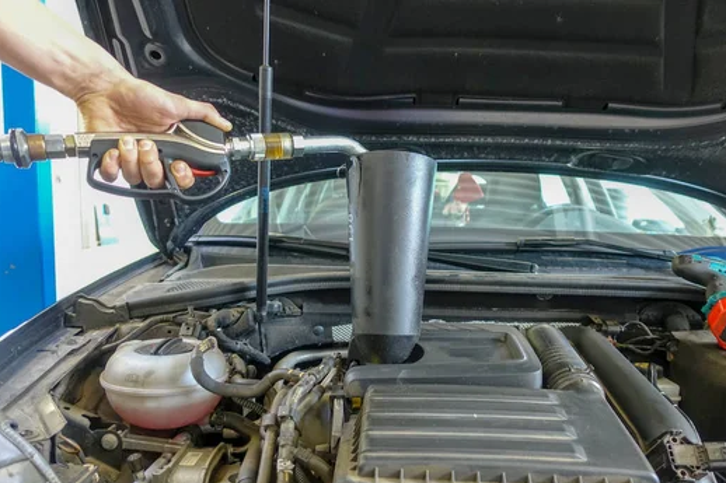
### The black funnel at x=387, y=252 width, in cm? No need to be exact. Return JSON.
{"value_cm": 11}

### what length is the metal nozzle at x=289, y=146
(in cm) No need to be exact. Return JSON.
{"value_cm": 20}

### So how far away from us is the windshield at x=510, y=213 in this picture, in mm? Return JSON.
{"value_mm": 1710}

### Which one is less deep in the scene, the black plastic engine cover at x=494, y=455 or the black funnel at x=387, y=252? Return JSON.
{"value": "black plastic engine cover"}

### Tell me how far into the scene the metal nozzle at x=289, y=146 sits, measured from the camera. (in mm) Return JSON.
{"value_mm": 1027}

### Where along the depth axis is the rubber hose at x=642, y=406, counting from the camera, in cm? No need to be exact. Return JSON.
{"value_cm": 97}

